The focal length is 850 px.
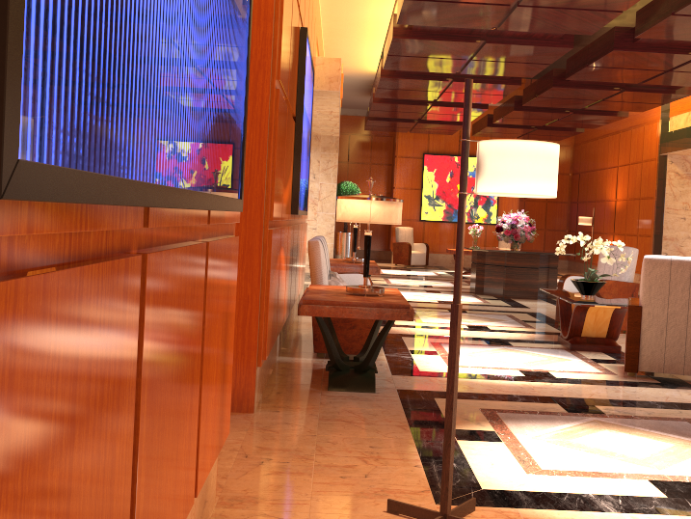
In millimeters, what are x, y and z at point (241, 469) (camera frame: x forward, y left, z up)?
(3787, 458, -922)

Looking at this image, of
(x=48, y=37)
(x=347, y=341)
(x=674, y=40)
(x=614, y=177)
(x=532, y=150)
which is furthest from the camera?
(x=614, y=177)

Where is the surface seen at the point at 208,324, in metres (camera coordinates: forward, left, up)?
(2.56, 0.41, -0.19)

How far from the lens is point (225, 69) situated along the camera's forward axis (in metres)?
2.25

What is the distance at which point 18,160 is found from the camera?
0.83m

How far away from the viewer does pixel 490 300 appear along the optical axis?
1279 centimetres

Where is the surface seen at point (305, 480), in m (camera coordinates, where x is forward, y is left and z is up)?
(3.67, 0.17, -0.94)

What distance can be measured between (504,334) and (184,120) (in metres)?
7.54

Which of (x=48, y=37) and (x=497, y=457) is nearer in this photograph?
(x=48, y=37)

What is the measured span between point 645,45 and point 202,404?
906cm

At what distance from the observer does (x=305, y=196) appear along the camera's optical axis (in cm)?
795

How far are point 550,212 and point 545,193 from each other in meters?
21.7

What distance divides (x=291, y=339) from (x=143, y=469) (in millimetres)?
6046

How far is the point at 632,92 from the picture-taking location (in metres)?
13.0

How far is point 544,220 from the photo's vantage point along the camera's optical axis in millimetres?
24088

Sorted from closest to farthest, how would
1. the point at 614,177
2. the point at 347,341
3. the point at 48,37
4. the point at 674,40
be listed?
the point at 48,37 < the point at 347,341 < the point at 674,40 < the point at 614,177

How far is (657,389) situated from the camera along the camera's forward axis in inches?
245

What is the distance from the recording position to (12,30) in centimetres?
79

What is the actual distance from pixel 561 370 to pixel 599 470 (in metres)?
2.80

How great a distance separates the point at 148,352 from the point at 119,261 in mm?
331

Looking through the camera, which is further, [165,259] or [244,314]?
[244,314]

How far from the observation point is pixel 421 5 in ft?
27.8

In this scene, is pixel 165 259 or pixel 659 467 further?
pixel 659 467
